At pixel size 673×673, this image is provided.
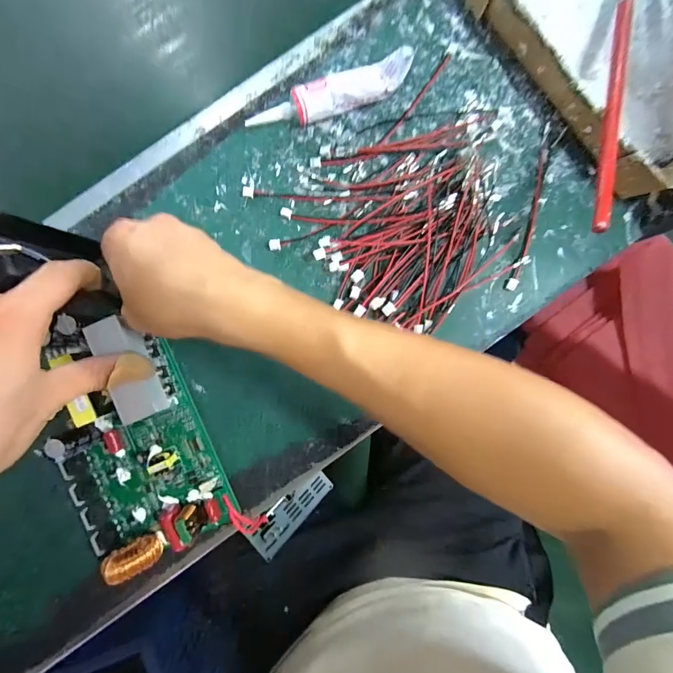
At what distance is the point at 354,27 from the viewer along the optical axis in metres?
0.310

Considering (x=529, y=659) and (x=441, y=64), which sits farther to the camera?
(x=441, y=64)

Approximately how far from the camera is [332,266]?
0.981 feet

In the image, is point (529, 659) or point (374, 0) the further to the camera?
point (374, 0)

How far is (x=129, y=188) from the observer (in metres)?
0.311

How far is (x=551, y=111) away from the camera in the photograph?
1.019 feet

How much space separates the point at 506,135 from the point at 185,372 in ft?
1.057

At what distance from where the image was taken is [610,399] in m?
0.778

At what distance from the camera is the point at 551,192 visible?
12.25 inches

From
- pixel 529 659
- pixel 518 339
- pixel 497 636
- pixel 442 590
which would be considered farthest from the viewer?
pixel 518 339

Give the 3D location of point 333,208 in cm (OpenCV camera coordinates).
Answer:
(-0.2, -10.3, 30.8)

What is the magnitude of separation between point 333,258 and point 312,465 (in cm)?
16.5

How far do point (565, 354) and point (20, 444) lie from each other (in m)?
0.865

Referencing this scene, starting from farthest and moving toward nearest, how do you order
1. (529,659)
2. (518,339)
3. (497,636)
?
(518,339) > (497,636) > (529,659)

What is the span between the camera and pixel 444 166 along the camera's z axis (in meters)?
0.300

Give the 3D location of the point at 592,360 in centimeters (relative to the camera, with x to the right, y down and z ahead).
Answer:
(51.3, 4.7, 77.0)

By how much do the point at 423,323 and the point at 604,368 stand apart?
2.169ft

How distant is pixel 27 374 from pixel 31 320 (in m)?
0.027

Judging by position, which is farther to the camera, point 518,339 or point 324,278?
point 518,339

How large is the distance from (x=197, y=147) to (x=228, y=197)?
0.163 feet

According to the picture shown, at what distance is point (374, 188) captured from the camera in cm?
30.9

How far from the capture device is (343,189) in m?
0.307

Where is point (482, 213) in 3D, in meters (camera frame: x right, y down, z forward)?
(0.113, -0.094, 0.294)
